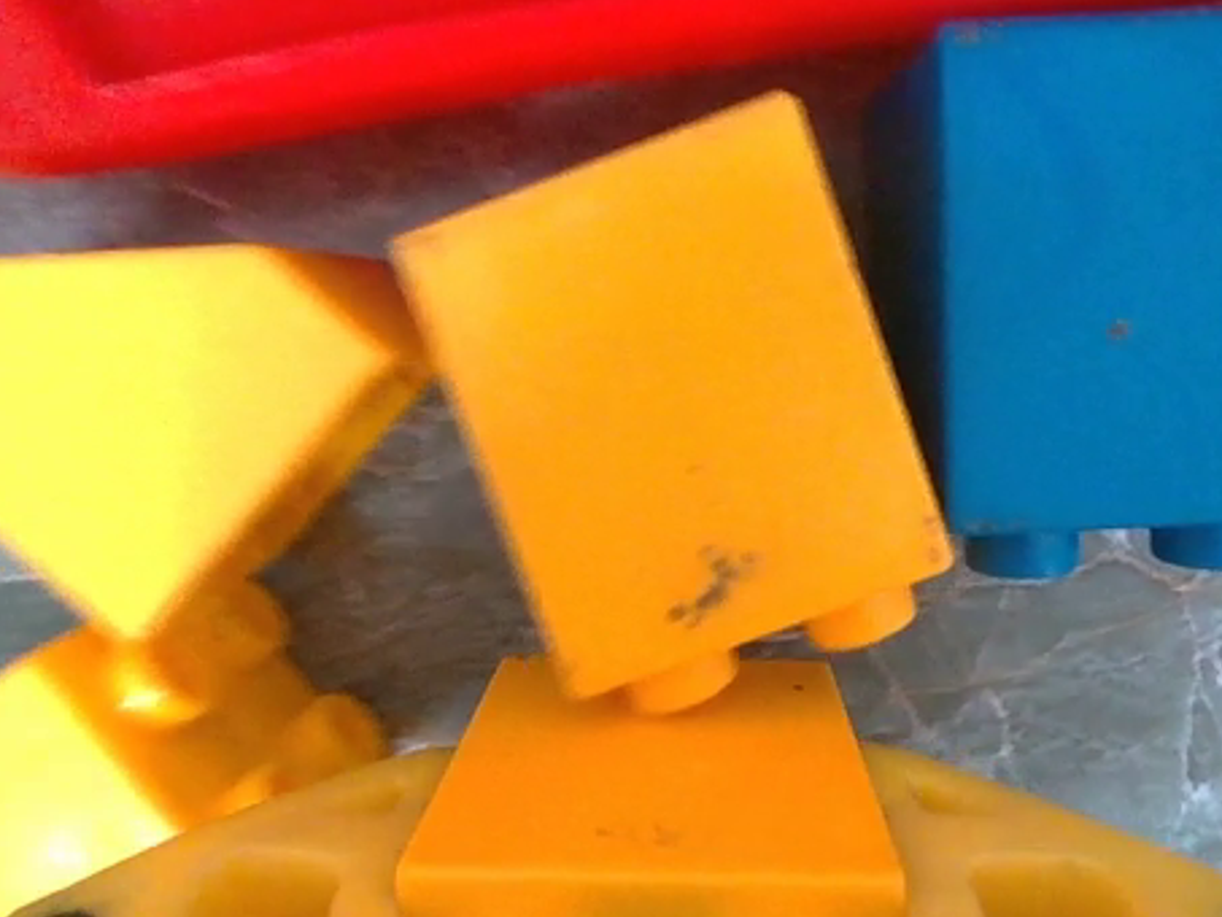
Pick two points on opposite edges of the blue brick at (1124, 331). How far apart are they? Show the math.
True size: about 3.8 cm
Edge pixels: (1113, 16), (1132, 528)
Size in the image = sqrt((1132 - 1113)^2 + (528 - 16)^2) = 512 px
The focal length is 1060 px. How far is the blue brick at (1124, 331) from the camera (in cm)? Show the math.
Distance from the camera = focal length * true size / size in the image = 1060 * 3.8 / 512 = 7.9 cm
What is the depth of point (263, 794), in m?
0.09
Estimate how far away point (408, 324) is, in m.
0.09
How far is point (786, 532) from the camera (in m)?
0.08
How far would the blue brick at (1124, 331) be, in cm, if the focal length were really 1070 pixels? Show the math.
Distance from the camera = focal length * true size / size in the image = 1070 * 3.8 / 512 = 7.9 cm
